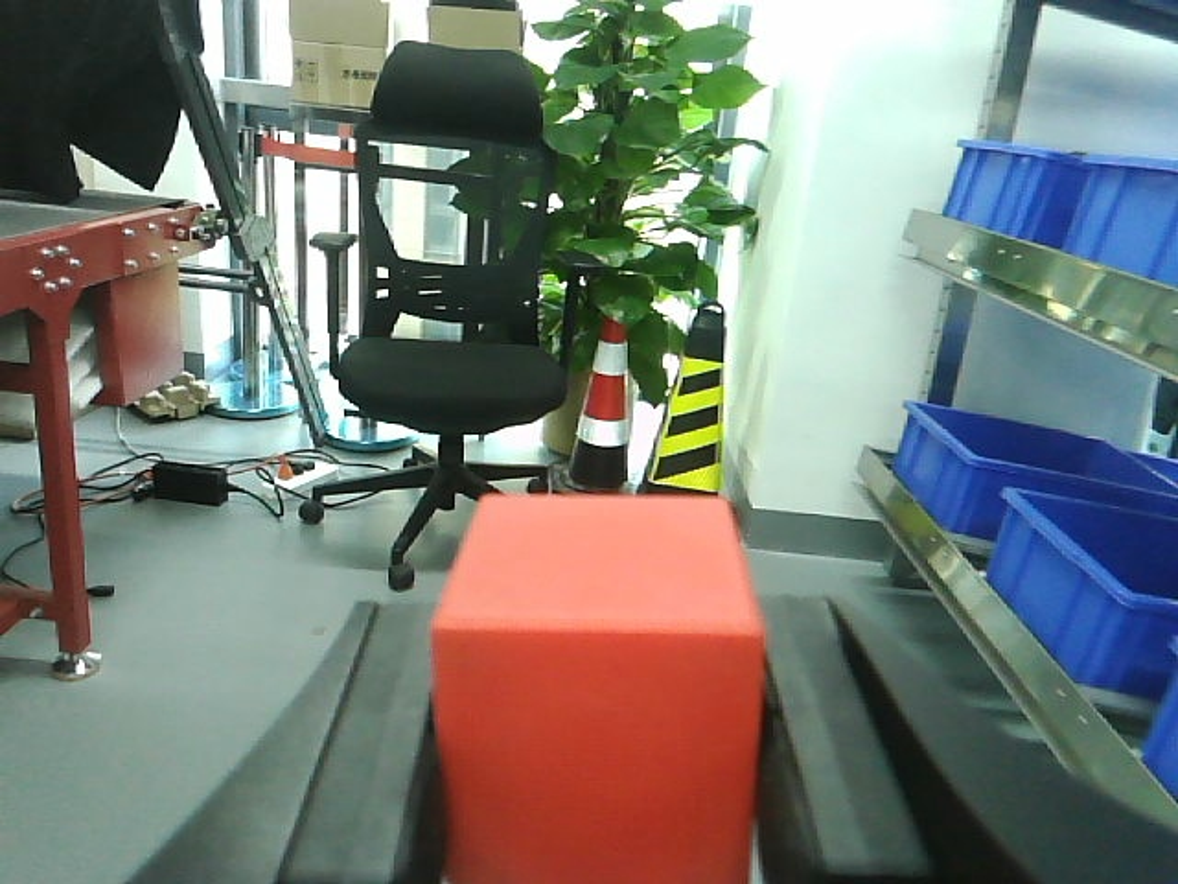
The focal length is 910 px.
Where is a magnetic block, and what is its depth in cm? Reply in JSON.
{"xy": [599, 634], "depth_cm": 8.3}
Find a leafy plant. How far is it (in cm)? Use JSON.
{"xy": [639, 83], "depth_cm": 244.3}
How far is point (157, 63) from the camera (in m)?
1.711
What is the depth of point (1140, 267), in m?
1.250
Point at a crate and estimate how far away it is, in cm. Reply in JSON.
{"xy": [1013, 188], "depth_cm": 159.8}
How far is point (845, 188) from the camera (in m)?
2.096
